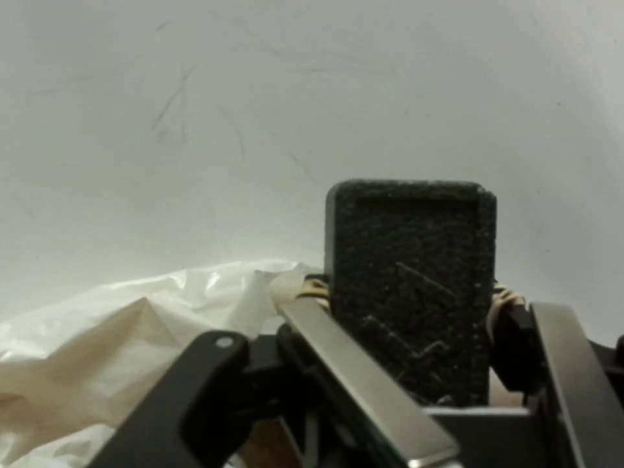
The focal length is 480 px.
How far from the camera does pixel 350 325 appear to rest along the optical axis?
0.471 feet

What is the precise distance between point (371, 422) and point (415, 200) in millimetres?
83

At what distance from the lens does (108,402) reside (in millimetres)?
196

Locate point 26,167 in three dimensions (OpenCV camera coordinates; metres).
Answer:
(-0.122, -0.028, 0.204)

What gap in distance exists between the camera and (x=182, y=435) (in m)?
0.083

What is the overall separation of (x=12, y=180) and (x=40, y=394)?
9.0 cm

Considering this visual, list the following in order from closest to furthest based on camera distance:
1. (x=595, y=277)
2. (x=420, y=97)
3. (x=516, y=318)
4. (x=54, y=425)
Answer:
(x=516, y=318), (x=54, y=425), (x=420, y=97), (x=595, y=277)

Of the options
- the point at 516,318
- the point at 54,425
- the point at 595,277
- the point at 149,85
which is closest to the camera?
the point at 516,318

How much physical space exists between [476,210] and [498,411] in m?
0.070

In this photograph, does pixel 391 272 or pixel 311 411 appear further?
pixel 391 272

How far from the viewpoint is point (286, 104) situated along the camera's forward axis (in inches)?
9.58

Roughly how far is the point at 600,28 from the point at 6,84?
0.346 metres

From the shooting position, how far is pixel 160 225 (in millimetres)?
222

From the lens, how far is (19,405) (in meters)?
0.191

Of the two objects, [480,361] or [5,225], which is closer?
[480,361]

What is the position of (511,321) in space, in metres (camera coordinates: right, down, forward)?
(0.058, 0.025, 0.138)

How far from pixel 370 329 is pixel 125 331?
0.113 metres

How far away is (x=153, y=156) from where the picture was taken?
22.2cm

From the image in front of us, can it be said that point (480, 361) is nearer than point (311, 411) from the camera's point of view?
No

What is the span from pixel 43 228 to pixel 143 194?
44 millimetres

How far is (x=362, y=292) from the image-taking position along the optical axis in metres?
0.145

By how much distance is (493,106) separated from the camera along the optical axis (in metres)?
0.286

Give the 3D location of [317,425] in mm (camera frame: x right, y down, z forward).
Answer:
(1, 42, 103)
